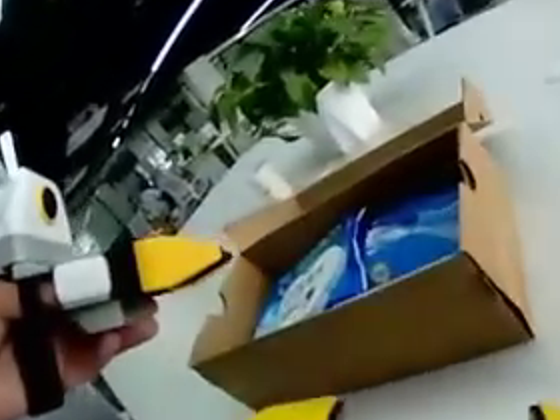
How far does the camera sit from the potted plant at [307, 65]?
27.5 in
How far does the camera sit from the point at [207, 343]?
15.7 in
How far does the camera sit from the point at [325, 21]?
26.6 in
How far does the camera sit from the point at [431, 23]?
150.9 in
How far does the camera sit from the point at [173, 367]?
26.8 in
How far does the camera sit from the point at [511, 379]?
8.2 in
